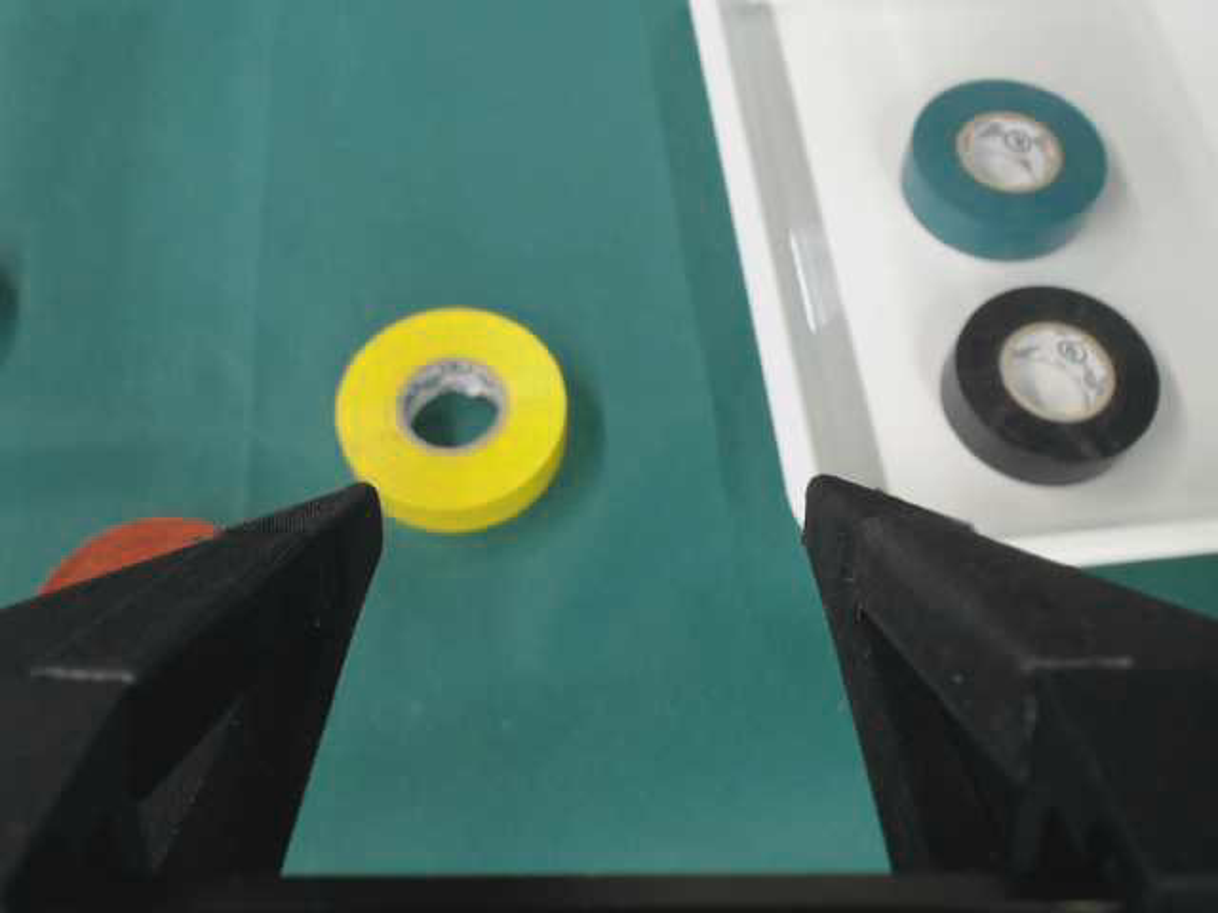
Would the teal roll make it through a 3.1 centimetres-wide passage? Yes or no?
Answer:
No
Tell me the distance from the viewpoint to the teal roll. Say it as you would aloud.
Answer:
Forty-four centimetres
